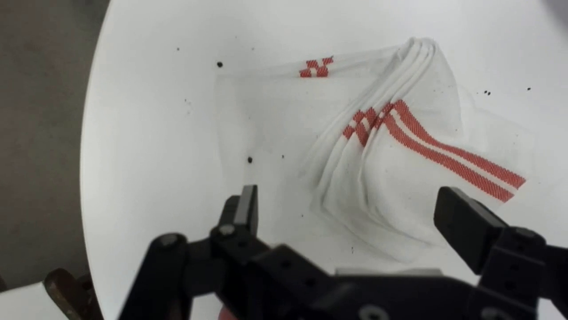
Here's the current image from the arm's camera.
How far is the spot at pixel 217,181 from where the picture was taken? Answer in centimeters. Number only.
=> 29.0
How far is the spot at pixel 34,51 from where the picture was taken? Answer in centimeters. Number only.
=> 90.3
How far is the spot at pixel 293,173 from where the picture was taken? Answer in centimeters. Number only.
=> 27.9
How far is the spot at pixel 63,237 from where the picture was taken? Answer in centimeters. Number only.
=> 101.0
